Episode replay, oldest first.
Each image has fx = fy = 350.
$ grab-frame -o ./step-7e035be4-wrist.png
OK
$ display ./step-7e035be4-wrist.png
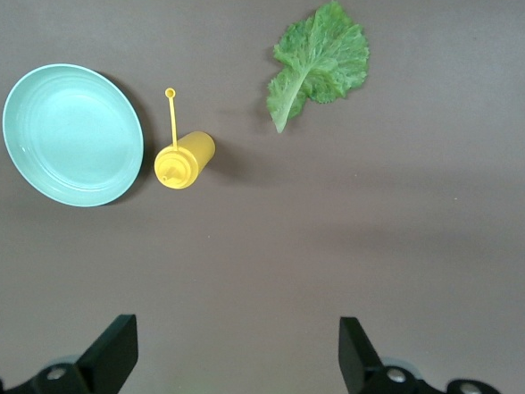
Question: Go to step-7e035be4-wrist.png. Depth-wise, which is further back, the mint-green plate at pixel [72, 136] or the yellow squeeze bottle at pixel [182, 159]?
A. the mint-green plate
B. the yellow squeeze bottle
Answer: A.

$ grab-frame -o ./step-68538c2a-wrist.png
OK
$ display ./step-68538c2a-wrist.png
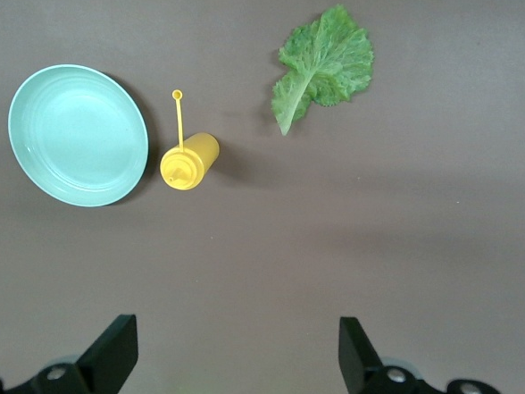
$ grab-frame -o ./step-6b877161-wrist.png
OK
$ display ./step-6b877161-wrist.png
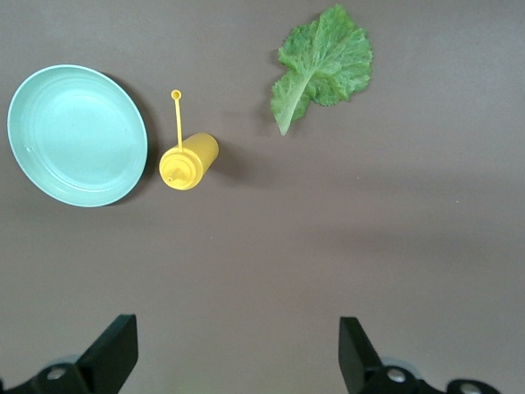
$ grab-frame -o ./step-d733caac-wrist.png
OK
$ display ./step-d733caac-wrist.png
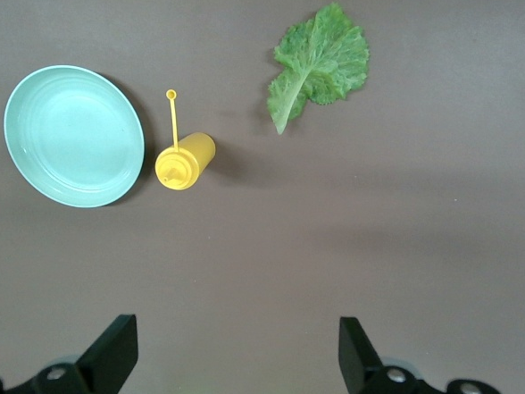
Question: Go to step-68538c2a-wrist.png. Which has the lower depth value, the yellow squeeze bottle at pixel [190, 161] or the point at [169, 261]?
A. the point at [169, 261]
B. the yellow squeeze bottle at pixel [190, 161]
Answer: B.

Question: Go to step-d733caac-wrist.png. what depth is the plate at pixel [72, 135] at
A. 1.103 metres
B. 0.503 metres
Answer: B.

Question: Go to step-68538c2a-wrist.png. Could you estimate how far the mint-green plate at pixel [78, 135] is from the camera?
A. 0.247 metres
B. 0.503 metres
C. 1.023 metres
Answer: B.

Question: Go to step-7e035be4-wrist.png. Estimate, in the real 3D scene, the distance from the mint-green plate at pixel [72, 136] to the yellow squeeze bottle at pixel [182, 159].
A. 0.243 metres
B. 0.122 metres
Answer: A.

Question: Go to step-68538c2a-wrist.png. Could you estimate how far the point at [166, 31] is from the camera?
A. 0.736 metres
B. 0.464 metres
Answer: B.

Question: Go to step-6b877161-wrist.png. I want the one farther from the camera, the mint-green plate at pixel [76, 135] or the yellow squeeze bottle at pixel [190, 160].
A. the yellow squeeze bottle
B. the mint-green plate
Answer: B.

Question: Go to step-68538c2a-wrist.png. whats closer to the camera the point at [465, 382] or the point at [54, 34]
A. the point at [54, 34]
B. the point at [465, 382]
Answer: B.

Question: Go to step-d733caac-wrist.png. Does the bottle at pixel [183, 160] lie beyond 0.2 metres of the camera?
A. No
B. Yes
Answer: B.

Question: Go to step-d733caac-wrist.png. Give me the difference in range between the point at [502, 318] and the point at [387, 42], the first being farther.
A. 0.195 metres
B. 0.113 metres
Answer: B.

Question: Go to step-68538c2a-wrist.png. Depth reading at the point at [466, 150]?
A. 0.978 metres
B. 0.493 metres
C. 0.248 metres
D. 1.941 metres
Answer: B.

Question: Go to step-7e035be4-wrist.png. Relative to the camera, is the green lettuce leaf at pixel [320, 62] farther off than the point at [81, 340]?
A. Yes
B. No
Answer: B.

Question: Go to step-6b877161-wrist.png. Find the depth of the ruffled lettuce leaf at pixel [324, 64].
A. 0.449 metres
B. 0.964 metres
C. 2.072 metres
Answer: A.

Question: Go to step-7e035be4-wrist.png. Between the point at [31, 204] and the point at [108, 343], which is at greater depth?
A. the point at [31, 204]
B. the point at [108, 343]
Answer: A.

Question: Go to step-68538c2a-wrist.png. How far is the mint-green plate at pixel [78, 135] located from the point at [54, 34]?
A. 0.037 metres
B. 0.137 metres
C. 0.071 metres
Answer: B.

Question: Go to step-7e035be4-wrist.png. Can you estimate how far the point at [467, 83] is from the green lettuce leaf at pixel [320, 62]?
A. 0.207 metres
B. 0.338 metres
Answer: A.

